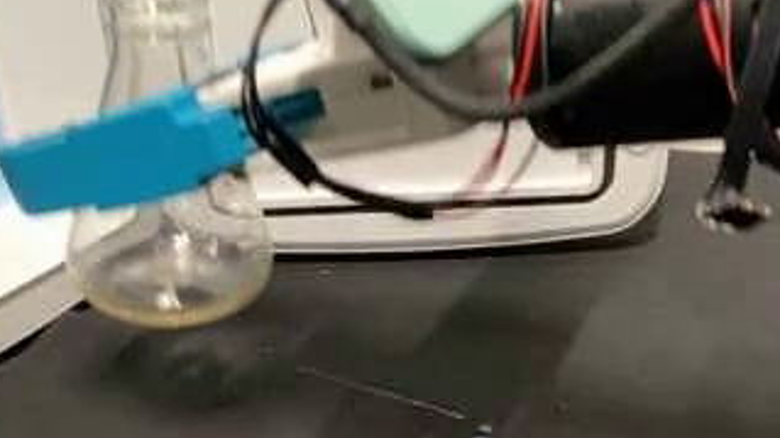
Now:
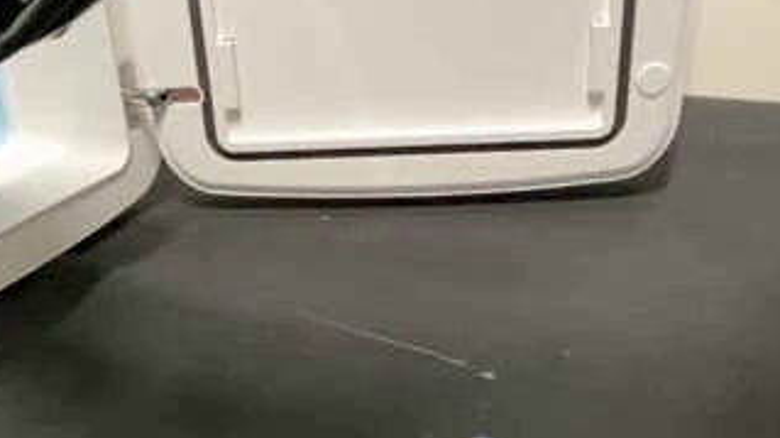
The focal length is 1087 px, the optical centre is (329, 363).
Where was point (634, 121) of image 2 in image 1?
[622, 178]
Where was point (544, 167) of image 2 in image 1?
[535, 222]
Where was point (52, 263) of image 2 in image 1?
[54, 322]
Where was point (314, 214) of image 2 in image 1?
[313, 269]
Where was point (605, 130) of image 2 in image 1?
[594, 187]
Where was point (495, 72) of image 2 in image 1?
[486, 131]
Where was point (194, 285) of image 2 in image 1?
[197, 340]
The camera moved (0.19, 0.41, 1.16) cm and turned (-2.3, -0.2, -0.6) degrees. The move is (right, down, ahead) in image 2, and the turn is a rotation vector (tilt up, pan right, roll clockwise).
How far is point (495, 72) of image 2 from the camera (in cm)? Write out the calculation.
Match in image 1: (486, 131)
Lens distortion: small
With the camera's turn undone = (486, 131) rotated by (2.3, 0.2, 0.6) degrees = (494, 87)
Parallax in y = 87 - 72 = 15 px
Pixels from centre = 87 - 363 = -276 px
Depth = (focal length * move down - pixels from centre * move ahead) / parallax = (1087 * 0.41 - (-276) * 1.16) / 15 = (445.67 - (-320.16)) / 15 = 765.83 / 15 = 51.1 cm
